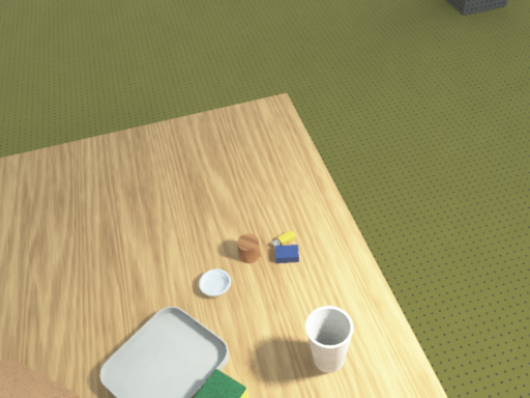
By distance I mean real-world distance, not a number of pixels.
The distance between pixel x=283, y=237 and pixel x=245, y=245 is 8.1 cm.
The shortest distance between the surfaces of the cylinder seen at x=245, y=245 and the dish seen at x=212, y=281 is 4.3 cm.
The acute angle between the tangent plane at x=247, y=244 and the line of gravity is 89°.
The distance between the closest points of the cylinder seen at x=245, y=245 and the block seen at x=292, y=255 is 2.9 cm.
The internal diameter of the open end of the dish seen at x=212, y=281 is 5.1 cm.
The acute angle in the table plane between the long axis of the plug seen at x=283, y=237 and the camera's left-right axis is 33°.
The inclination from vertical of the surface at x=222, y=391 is 90°.
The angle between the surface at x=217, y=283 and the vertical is 90°.
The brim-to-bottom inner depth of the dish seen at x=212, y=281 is 1.1 cm.
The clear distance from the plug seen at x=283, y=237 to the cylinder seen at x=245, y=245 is 2.6 cm.
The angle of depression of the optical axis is 46°.
